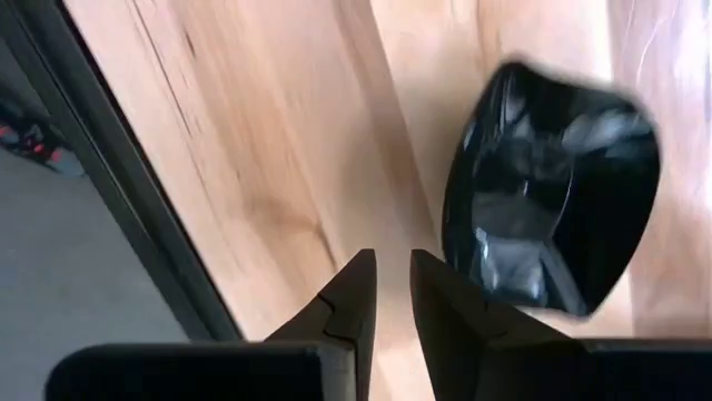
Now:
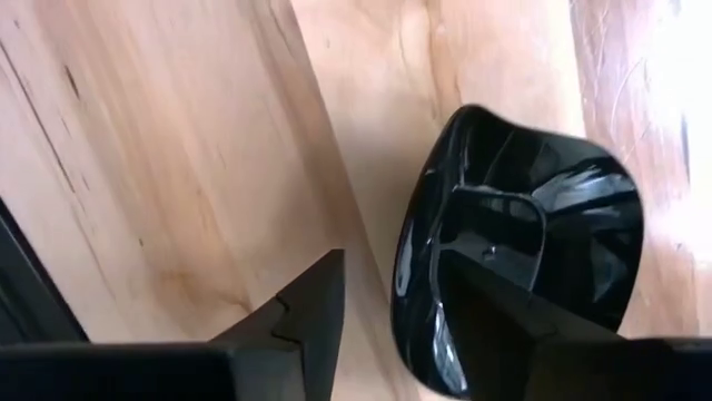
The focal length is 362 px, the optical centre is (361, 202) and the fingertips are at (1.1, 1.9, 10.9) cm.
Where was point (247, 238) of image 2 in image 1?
[320, 173]
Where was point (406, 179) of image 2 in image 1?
[453, 125]
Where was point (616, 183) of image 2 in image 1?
[634, 128]
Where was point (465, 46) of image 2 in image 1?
[507, 9]
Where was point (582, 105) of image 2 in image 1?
[611, 54]
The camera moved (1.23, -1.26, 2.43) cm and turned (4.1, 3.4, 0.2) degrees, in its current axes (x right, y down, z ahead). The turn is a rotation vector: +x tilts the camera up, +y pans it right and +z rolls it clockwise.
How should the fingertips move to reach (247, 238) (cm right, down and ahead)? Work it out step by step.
Match in image 1: (320, 173)
Lens distortion: small
With the camera's turn undone = (320, 173) rotated by (-4.1, -3.4, -0.2) degrees = (298, 199)
Shift in x = 298 - 247 = 51 px
Pixels from centre = 298 - 361 = -63 px
Depth = (focal length * move right - pixels from centre * move ahead) / shift = (362 * 1.23 - (-63) * 2.43) / 51 = (445.26 - (-153.09)) / 51 = 598.35 / 51 = 11.7 cm
Right of the camera = (x - centre x) * depth / focal length = (247 - 361) * 11.7 / 362 = -3.7 cm
Down from the camera = (y - centre y) * depth / focal length = (238 - 202) * 11.7 / 362 = 1.2 cm
From the fingertips = (right, down, depth) - fingertips = (-3.7, 1.2, 11.7) - (1.1, 1.9, 10.9) = (-4.8, -0.7, 0.8) cm
Between the fingers? maybe
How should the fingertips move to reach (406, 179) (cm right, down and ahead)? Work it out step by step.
Match in image 1: (453, 125)
Lens distortion: small
With the camera's turn undone = (453, 125) rotated by (-4.1, -3.4, -0.2) degrees = (429, 152)
Shift in y = 152 - 179 = -27 px
Pixels from centre = 152 - 202 = -50 px
Depth = (focal length * move down - pixels from centre * move ahead) / shift = (362 * (-1.26) - (-50) * 2.43) / (-27) = (-456.12 - (-121.5)) / (-27) = -334.62 / (-27) = 12.4 cm
Right of the camera = (x - centre x) * depth / focal length = (406 - 361) * 12.4 / 362 = 1.5 cm
Down from the camera = (y - centre y) * depth / focal length = (179 - 202) * 12.4 / 362 = -0.8 cm
From the fingertips = (right, down, depth) - fingertips = (1.5, -0.8, 12.4) - (1.1, 1.9, 10.9) = (0.4, -2.7, 1.5) cm
Between the fingers? no
